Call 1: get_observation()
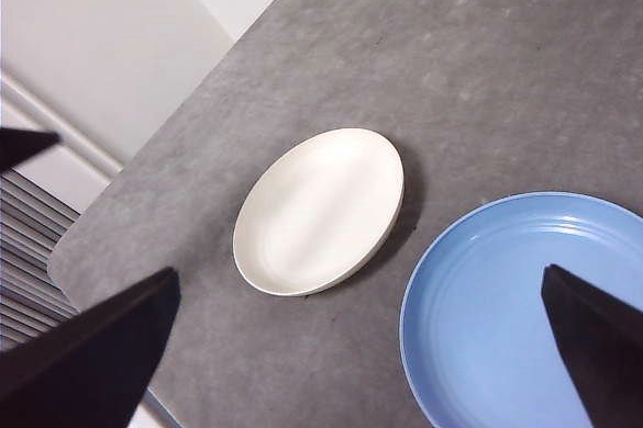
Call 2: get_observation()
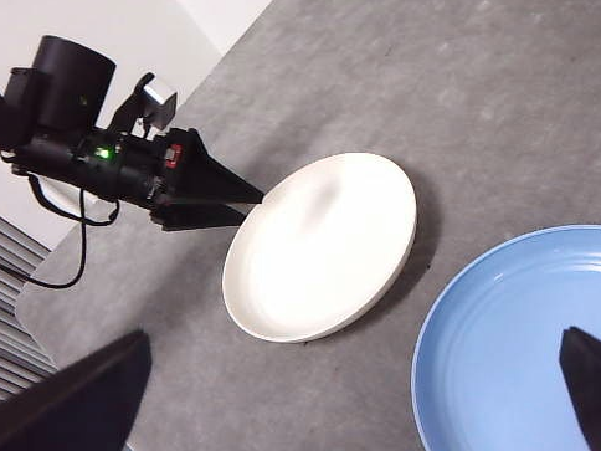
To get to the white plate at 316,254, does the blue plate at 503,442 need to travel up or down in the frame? up
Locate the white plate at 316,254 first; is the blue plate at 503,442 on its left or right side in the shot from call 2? right
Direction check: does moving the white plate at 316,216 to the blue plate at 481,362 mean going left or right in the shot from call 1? right
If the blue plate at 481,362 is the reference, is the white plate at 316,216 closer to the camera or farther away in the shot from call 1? farther
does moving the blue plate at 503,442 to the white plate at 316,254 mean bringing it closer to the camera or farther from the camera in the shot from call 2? farther
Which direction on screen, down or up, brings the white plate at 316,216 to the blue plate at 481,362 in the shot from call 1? down
